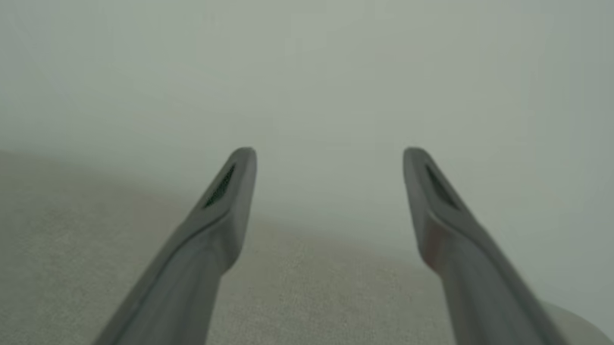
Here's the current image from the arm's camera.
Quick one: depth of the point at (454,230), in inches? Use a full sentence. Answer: From where the picture was taken, the point at (454,230) is about 3.2 in away.
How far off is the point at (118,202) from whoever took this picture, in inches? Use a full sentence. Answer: The distance from the camera to the point at (118,202) comes out to 20.6 in.
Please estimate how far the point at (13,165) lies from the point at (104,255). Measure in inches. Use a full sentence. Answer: The real-world distance between the point at (13,165) and the point at (104,255) is approximately 11.1 in.
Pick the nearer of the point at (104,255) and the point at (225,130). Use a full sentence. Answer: Comparing the point at (104,255) and the point at (225,130), the smaller distance from the camera belongs to the point at (104,255).
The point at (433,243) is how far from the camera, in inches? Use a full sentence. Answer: The image puts the point at (433,243) at a depth of 3.4 in.
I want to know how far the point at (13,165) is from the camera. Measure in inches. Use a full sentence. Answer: The point at (13,165) has a depth from the camera of 22.3 in.
